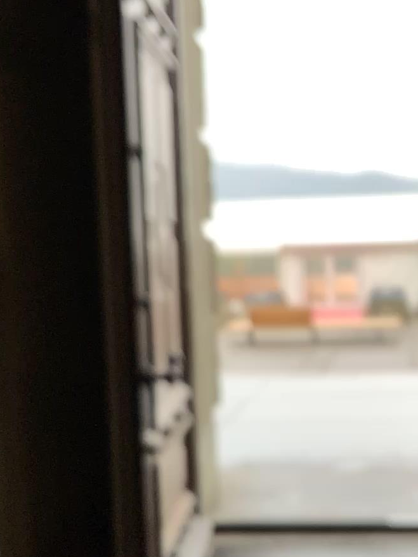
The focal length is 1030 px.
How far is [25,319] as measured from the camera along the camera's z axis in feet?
13.1

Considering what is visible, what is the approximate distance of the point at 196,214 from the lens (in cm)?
487

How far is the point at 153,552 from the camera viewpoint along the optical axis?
3.94m

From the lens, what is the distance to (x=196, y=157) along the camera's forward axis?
4.88 metres

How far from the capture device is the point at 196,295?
16.1 feet
